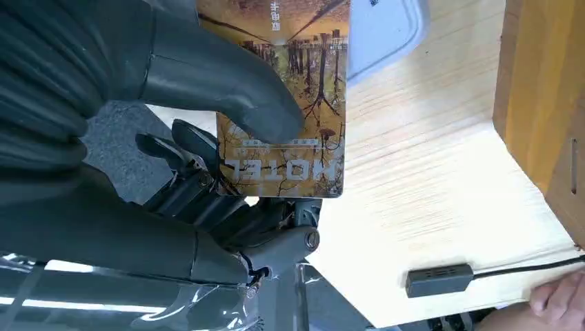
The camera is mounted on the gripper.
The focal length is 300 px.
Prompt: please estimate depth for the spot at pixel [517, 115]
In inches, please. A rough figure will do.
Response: 7in

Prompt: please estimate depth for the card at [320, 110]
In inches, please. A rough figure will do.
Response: 5in

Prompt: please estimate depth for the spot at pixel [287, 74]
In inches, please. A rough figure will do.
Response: 5in

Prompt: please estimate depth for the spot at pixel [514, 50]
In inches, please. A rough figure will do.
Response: 6in

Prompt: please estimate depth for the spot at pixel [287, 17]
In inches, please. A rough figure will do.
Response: 5in

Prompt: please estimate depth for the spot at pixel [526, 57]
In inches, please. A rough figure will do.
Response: 6in

